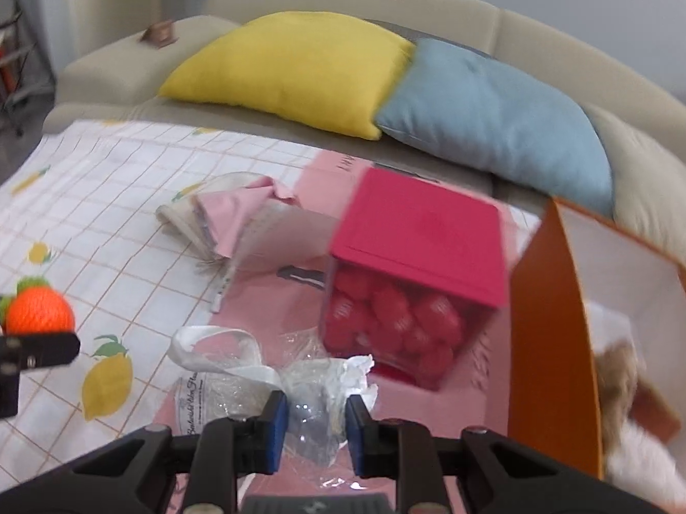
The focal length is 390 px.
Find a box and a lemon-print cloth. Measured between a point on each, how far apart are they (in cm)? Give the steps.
Box: at (415, 280), depth ≈ 23.3 cm
Lemon-print cloth: at (76, 220), depth ≈ 42.3 cm
Difference in the image plane ≈ 38.8 cm
Depth difference = 42.3 - 23.3 = 19.0 cm
Straight-line distance = sqrt(difference in the image plane^2 + depth difference^2) = sqrt(38.8^2 + 19.0^2) = 43.2 cm
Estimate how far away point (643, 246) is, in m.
0.32
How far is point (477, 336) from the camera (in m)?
0.26
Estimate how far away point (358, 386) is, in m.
0.14
